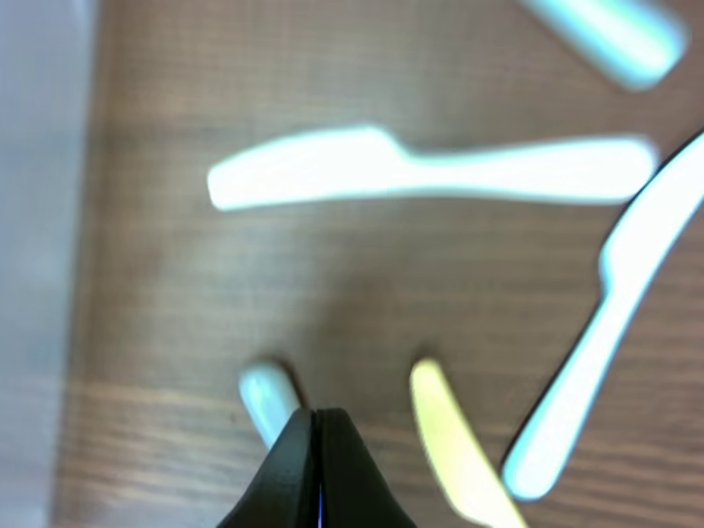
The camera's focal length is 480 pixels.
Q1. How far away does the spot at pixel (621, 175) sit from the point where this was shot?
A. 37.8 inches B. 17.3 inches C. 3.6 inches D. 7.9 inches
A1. D.

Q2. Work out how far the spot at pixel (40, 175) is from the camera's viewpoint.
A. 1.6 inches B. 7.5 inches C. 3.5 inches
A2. B.

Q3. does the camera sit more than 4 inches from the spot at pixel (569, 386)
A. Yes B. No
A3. A.

